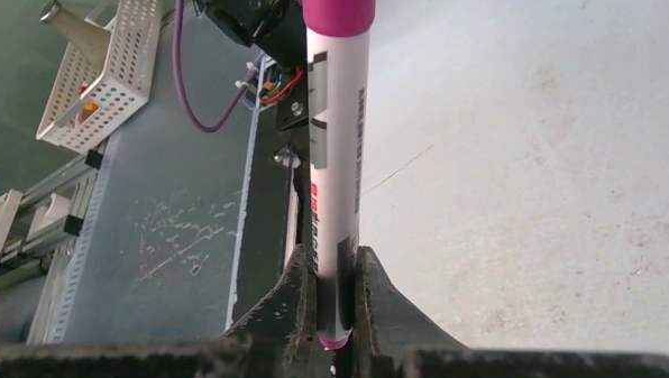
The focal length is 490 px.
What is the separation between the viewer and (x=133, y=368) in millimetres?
34

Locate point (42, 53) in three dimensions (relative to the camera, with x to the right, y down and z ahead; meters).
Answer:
(-0.837, -0.389, 1.387)

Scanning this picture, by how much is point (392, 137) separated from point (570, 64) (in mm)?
149

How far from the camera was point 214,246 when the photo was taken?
1.677 feet

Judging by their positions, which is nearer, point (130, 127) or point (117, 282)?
point (117, 282)

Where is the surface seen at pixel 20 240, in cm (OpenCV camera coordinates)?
(-56.2, 9.3, 86.2)

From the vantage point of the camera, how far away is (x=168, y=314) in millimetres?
513

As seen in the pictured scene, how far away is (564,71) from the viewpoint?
340 mm

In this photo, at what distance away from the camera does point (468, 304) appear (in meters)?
0.314

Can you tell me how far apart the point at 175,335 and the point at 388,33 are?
37.4cm

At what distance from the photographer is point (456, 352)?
0.034m

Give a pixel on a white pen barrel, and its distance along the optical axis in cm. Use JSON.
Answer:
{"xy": [337, 151], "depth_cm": 9.3}

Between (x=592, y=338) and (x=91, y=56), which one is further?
(x=91, y=56)

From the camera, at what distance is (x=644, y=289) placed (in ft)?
0.835

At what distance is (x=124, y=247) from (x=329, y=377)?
0.399 meters

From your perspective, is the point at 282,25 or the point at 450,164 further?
the point at 282,25

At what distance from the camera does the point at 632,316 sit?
0.830ft

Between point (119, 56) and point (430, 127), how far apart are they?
0.592 meters
